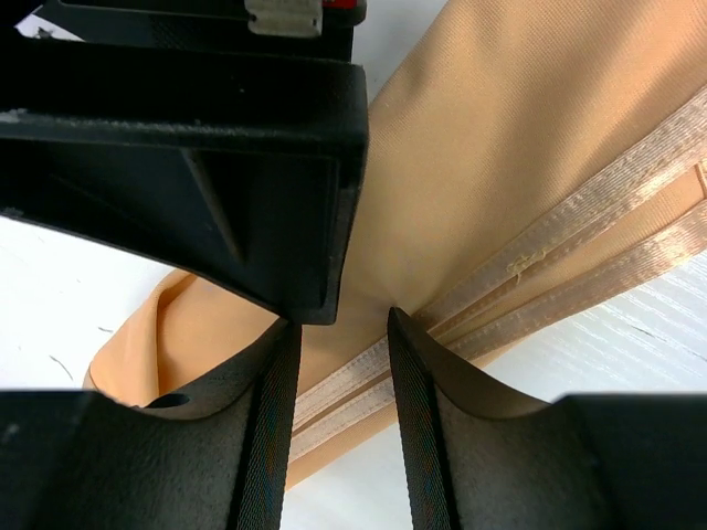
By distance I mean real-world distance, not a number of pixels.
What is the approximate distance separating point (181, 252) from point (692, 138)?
0.128 meters

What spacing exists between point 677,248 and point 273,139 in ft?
0.367

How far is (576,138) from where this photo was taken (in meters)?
0.117

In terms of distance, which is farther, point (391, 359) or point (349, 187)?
point (391, 359)

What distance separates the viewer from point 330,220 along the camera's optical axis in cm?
8.2

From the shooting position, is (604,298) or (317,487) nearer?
(604,298)

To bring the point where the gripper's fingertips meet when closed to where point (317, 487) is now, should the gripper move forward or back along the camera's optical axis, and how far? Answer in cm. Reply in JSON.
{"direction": "forward", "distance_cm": 4.2}

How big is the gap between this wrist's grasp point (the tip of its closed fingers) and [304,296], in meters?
0.035

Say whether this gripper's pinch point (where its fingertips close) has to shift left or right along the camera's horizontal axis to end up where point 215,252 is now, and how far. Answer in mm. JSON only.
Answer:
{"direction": "left", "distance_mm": 29}

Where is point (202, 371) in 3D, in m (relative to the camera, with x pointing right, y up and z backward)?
(-0.062, -0.043, -0.177)

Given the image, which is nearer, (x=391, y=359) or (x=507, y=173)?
(x=507, y=173)

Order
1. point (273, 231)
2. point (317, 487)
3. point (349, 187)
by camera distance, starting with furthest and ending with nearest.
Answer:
point (317, 487) > point (273, 231) > point (349, 187)

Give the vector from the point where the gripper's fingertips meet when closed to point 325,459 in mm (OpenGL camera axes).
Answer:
(-9, -64, -35)

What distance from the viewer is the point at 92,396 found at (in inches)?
1.40

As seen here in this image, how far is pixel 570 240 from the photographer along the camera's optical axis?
0.400 feet

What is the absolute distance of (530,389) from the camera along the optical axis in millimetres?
142

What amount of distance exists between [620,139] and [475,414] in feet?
0.304

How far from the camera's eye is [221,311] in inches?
6.60

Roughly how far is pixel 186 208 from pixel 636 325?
126 millimetres

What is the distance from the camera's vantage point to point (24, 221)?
7.8 centimetres

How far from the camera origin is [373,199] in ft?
0.454

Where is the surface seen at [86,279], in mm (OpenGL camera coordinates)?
(-135, -6, -216)

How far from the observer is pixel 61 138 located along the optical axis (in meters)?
0.057

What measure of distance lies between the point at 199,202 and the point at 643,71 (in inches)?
4.42

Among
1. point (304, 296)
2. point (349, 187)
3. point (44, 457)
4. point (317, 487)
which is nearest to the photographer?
point (44, 457)

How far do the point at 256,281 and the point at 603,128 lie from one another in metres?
0.100

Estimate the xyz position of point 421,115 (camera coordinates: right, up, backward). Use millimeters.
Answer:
(20, 45, -127)
